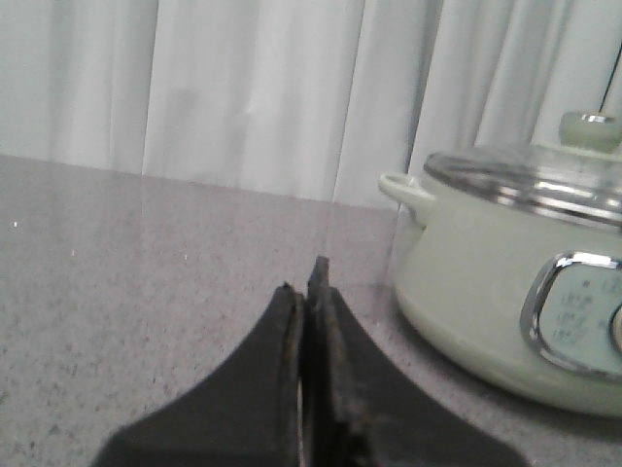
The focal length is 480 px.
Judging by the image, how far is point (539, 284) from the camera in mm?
298

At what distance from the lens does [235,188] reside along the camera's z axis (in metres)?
0.81

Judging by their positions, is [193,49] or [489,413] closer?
[489,413]

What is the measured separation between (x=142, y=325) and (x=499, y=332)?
0.25 meters

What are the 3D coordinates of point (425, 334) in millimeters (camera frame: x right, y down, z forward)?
(87, 94, 369)

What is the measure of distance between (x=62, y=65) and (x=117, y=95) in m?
0.09

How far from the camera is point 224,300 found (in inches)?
16.30

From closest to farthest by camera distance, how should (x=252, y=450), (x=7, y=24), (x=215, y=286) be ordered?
(x=252, y=450), (x=215, y=286), (x=7, y=24)

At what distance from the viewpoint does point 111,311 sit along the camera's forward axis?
1.215 feet

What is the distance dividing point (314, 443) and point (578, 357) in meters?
0.27

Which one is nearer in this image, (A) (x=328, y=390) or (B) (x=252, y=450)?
(B) (x=252, y=450)

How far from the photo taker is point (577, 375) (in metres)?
0.30

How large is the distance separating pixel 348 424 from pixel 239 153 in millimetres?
747

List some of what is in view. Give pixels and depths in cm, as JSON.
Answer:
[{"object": "pot", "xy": [515, 293], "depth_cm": 30.9}, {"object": "pale knob", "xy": [592, 129], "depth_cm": 36.2}]

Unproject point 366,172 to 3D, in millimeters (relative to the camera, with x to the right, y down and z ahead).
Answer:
(92, -66, 799)

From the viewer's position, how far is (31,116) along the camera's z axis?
2.489ft

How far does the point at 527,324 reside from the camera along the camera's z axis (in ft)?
1.00

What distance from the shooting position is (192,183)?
803 mm
